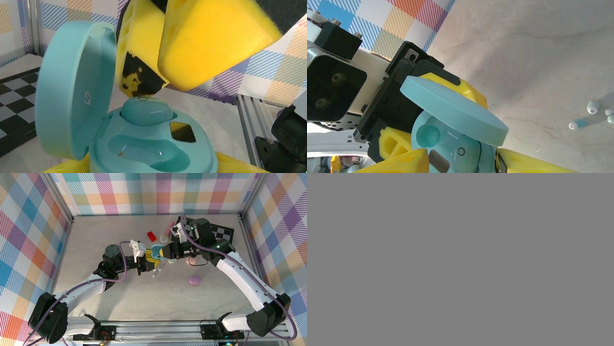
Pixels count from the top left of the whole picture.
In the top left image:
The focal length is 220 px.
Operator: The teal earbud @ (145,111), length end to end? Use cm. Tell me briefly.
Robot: around 2.1 cm
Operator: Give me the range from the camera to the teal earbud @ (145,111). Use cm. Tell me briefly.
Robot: It's roughly 8.2 cm from the lens.
